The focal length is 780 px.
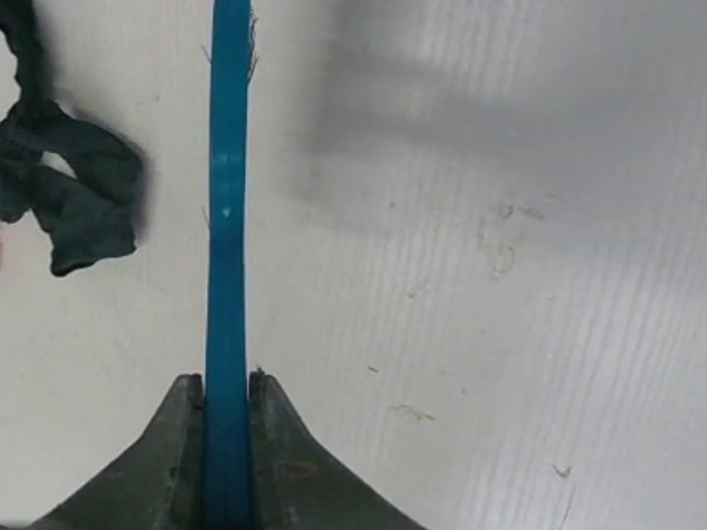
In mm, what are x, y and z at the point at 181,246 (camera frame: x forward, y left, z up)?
(332, 76, 9)

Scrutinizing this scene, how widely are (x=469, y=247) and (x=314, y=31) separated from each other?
0.10 m

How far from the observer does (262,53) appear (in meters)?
0.29

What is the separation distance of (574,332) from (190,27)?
0.598 ft

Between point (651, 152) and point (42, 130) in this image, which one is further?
point (42, 130)

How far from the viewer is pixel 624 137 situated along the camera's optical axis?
10.50 inches

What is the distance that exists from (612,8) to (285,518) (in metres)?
0.22

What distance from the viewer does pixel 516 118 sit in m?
0.27

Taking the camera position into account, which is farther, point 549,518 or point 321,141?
point 549,518

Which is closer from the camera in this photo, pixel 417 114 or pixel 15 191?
pixel 417 114

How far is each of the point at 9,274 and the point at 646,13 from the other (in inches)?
11.61

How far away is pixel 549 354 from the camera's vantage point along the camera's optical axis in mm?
301

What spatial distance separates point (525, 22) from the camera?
0.860 ft

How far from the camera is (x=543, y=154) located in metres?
0.28

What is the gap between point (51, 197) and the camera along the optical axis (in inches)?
13.16

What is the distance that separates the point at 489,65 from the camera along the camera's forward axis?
0.27 m

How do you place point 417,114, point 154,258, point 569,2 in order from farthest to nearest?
point 154,258, point 417,114, point 569,2

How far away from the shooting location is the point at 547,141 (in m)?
0.27

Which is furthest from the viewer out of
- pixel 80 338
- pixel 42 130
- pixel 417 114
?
pixel 80 338

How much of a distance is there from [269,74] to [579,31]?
10.7 cm

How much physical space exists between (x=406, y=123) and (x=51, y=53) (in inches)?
6.06

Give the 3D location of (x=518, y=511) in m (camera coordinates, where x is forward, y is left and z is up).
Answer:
(0.329, -0.066, -0.101)

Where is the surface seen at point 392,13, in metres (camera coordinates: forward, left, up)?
(0.272, -0.011, 0.086)
